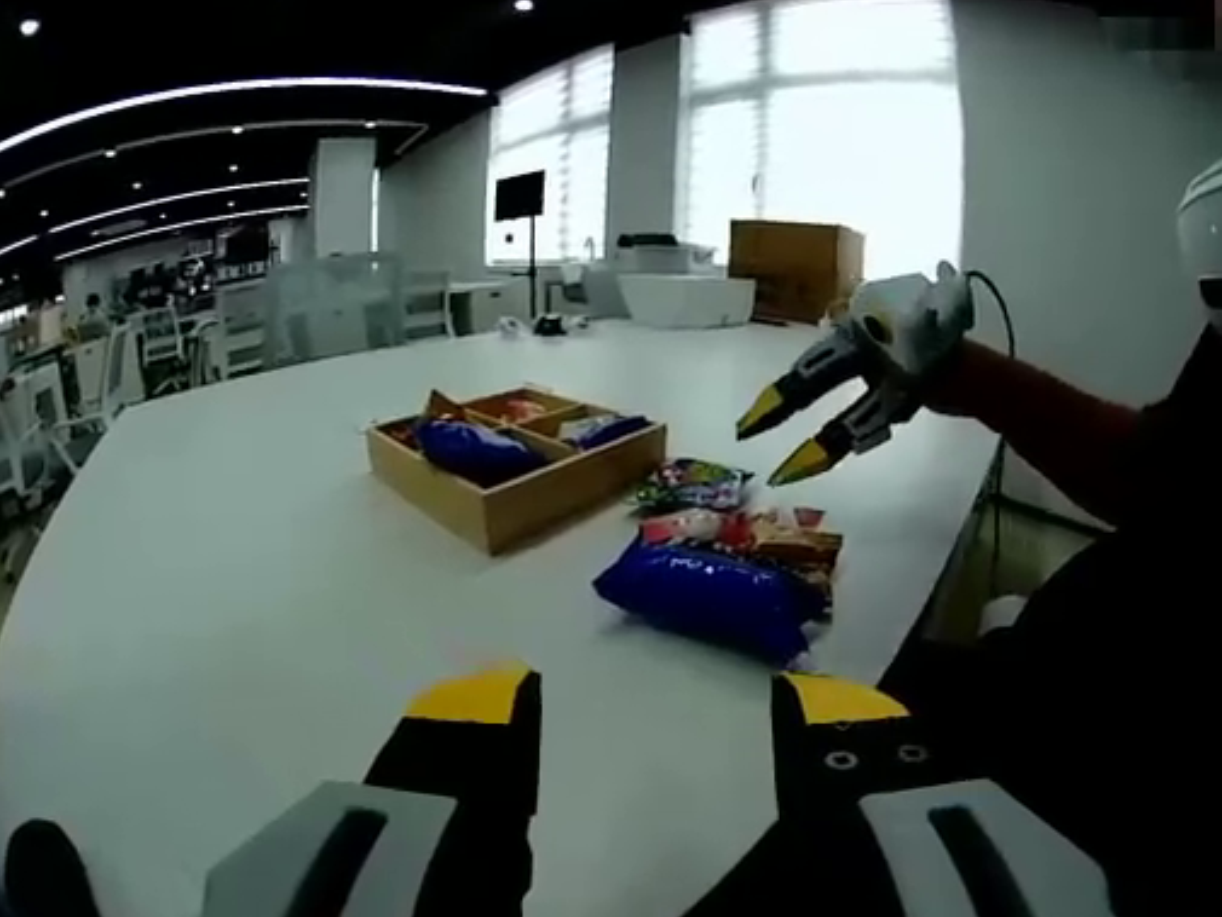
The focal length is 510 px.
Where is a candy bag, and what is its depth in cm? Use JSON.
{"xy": [693, 492], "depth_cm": 38.3}
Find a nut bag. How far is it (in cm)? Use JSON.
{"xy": [804, 552], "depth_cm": 31.6}
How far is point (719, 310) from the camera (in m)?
1.492
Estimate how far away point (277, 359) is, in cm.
111.9
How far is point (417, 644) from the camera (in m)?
0.237
